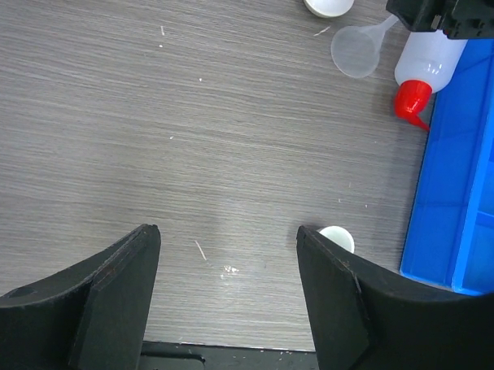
<question>Suppose the image is cut down the middle and the two halves trade places. Would the part of the blue divided plastic bin located at (449, 241) then sit in the left-hand half?</question>
<answer>Yes</answer>
<question>Turning the camera which way, right or left, would fail to move the blue divided plastic bin located at (449, 241) toward the centre of the frame?</question>
<answer>Left</answer>
